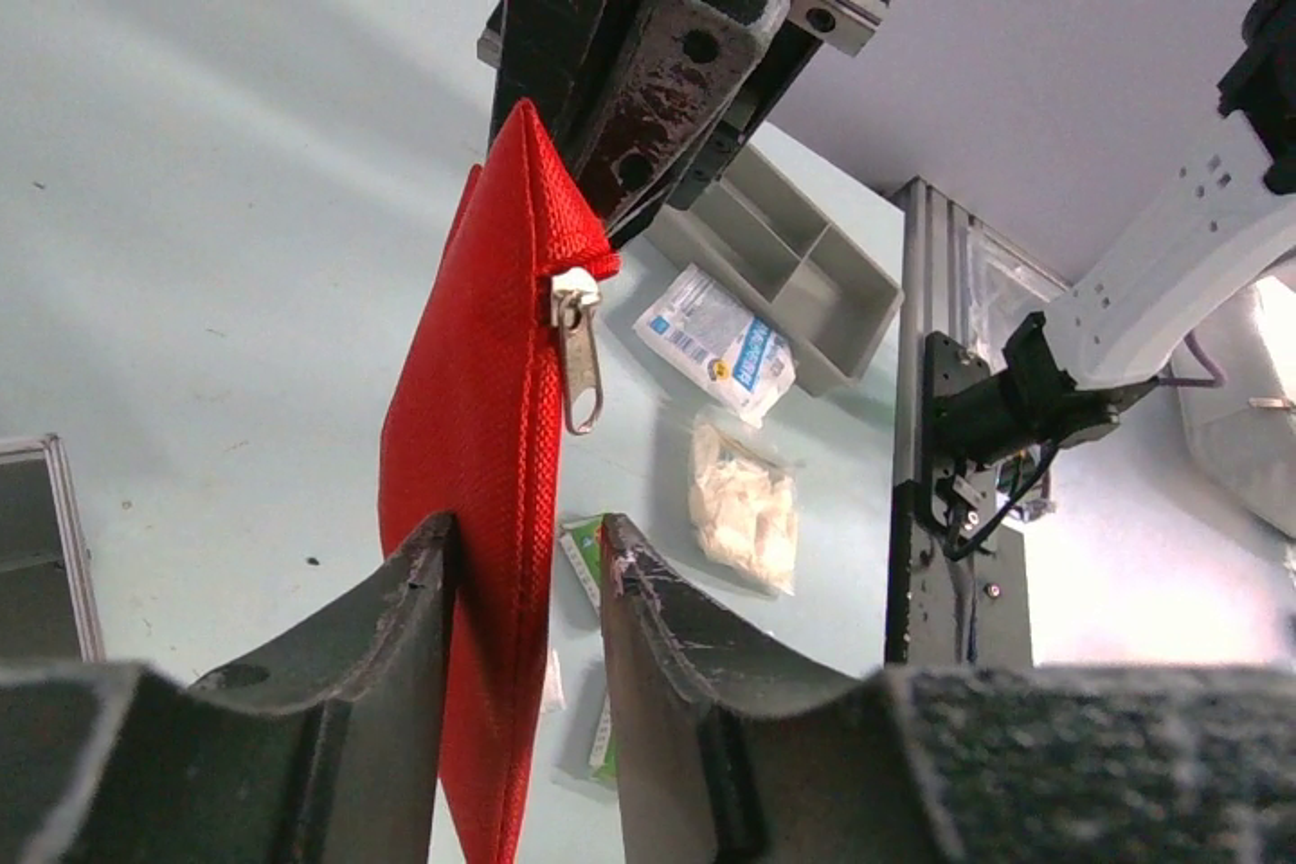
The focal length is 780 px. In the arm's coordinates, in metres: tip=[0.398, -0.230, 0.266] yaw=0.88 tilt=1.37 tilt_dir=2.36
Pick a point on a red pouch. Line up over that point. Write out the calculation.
Red pouch: at (472, 422)
Spot straight below the gripper: (324, 712)
Error right in the image ≈ -0.016 m (as if seen from straight overhead; perspective puts the point's pixel right of the landing spot)
Error up in the image ≈ 0.014 m
Image right, in the arm's axes = (cos(yaw), sin(yaw)) = (cos(0.88), sin(0.88)) = (0.637, 0.771)
Image up, in the arm's axes = (-sin(yaw), cos(yaw)) = (-0.771, 0.637)
Move = error right * image right + error up * image up = -0.016 * (0.637, 0.771) + 0.014 * (-0.771, 0.637) = (-0.021, -0.003) m
Goal = tip + move = (0.398, -0.230) + (-0.021, -0.003) = (0.377, -0.233) m
Distance to move = sqrt((-0.021)^2 + (-0.003)^2) = 0.021 m
Lined up before moving (within 0.02 m)? 0.021 >= 0.02, so no
